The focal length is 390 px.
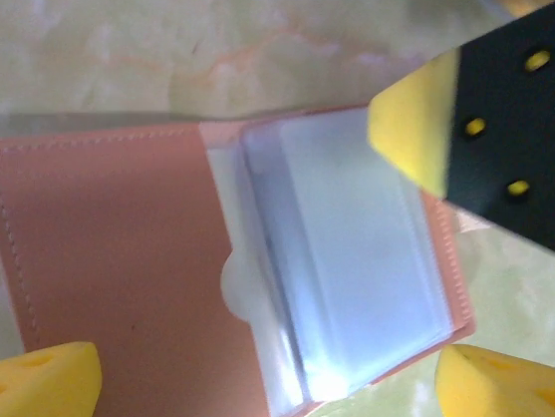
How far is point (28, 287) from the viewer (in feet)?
0.290

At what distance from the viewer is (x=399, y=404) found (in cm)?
15.8

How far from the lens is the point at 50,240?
0.298 feet

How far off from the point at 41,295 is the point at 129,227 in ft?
0.083

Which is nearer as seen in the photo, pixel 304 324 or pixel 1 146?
pixel 1 146

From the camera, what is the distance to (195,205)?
105mm

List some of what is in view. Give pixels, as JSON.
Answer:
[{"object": "clear sleeves", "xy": [363, 236]}]

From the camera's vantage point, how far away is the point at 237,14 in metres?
0.143

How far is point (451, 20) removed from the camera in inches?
7.64

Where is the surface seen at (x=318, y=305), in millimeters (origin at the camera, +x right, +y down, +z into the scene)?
(14, 33, 133)

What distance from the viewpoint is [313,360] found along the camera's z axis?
0.135 metres

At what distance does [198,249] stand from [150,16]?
8.1 centimetres

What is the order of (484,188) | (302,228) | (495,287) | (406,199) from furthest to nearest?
(495,287), (406,199), (302,228), (484,188)

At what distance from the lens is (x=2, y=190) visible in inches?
3.47

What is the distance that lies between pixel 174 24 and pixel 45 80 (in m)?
0.046

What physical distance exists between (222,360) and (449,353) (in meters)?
0.057

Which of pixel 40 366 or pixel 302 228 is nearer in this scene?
pixel 40 366

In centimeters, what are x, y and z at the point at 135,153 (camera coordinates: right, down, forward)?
(-3.7, -1.4, 10.0)
